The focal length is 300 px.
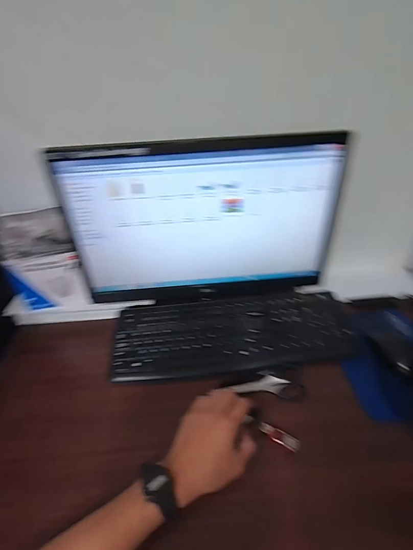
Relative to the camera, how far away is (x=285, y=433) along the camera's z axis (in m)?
0.435

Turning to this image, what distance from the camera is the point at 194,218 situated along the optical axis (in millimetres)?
496

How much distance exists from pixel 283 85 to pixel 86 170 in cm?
62.8

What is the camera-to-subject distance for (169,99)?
2.626ft

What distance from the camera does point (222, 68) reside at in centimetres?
80.7

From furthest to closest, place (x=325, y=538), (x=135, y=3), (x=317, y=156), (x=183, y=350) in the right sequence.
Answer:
(x=135, y=3) > (x=183, y=350) > (x=317, y=156) > (x=325, y=538)

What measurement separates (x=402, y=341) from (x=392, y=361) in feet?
0.174

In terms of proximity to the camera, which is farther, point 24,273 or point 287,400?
point 24,273

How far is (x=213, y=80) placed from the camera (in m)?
0.816

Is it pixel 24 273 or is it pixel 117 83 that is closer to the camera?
pixel 24 273

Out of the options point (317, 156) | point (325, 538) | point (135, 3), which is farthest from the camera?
point (135, 3)

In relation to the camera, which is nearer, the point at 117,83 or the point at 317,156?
the point at 317,156

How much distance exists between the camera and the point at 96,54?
26.27 inches

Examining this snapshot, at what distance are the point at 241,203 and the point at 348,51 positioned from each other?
0.536 m

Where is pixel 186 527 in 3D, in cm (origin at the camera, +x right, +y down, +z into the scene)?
(-2.6, 32.2, 38.6)

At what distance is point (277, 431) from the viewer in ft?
1.438

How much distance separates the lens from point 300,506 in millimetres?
387

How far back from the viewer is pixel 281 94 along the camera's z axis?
2.665 feet

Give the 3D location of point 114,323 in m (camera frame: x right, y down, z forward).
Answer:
(-0.188, 0.098, 0.617)

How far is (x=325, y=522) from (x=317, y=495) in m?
0.027

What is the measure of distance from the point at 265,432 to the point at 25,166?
0.645 m

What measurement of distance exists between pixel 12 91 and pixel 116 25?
0.312 meters

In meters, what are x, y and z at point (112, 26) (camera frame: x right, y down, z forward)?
(-0.211, -0.561, 0.683)
